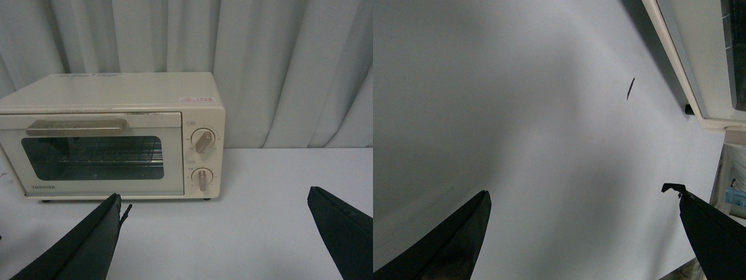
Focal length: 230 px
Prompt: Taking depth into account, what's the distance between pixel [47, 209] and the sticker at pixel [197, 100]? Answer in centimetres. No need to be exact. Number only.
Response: 35

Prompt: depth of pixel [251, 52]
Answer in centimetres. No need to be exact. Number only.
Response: 47

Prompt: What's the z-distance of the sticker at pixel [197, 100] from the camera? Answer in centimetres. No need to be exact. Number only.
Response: 35

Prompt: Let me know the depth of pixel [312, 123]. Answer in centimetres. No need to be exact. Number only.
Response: 55

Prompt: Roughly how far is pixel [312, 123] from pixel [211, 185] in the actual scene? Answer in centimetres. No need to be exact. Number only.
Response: 32

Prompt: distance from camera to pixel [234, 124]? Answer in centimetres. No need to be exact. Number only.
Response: 57

